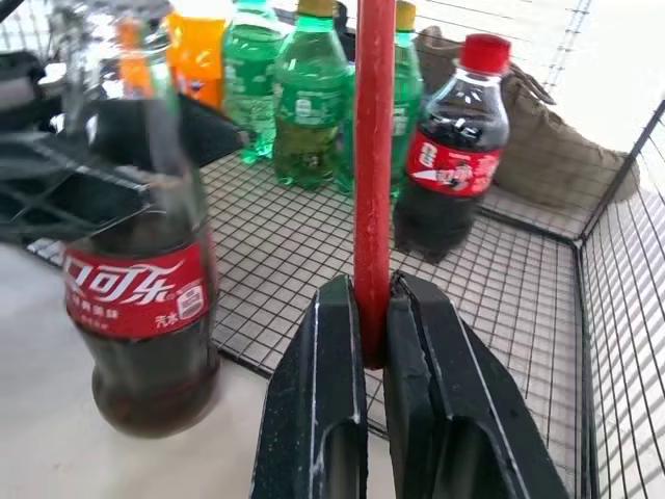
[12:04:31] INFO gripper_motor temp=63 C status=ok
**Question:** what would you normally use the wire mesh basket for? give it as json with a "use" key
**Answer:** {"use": "holding and storing items"}

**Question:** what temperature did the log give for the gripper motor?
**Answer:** the log gave the gripper motor temperature as 63 c.

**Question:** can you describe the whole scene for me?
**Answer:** a black gripper is holding a long red stick upright in the middle of the view, with a wire mesh basket behind it. there are several drink bottles in the basket, some green and one with dark cola, plus something brown and fabric-like at the back. on the left, another black gripper is at a bottle of cola over a pale surface.

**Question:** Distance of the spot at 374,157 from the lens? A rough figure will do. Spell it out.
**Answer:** eight centimetres

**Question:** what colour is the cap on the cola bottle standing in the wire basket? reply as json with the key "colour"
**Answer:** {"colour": "red"}

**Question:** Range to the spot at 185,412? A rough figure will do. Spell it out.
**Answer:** eighteen centimetres

